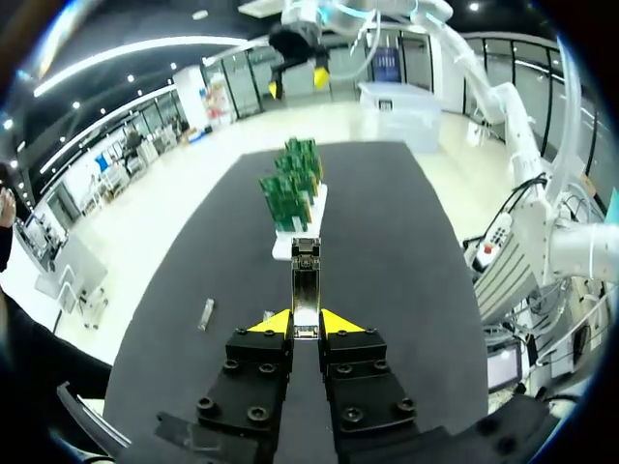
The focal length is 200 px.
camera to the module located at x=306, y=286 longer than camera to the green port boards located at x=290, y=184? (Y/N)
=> N
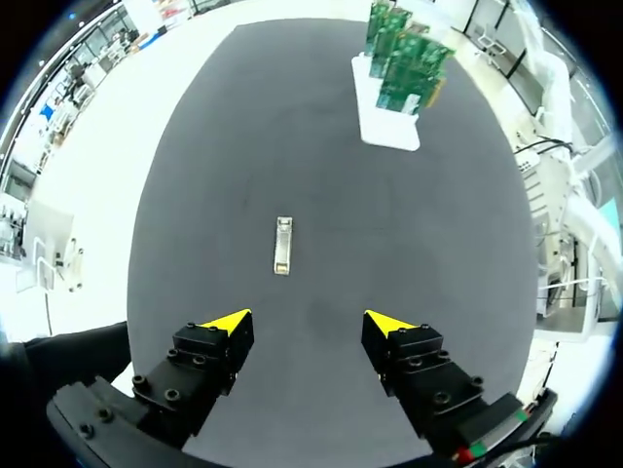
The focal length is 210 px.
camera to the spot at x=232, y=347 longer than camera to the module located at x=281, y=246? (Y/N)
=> N
